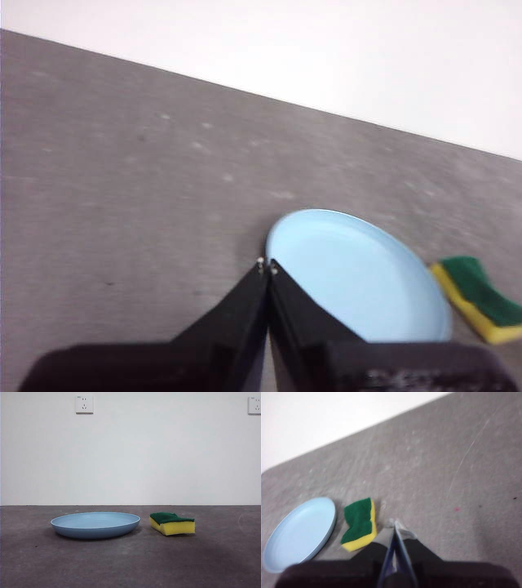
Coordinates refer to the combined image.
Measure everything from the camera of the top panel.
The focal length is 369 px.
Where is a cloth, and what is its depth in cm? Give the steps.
Position in the image: (481, 296)
Opposite edges: (461, 315), (492, 286)
Size in the image = √((492 - 461)² + (315 - 286)²) = 42 px
True size ≈ 4.8 cm
Distance = focal length × true size / size in the image = 369 × 4.8 / 42 = 42.2 cm
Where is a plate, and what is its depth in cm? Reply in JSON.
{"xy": [357, 281], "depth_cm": 40.9}
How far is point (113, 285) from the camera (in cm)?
31.0
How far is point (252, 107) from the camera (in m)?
0.73
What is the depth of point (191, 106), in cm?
63.6
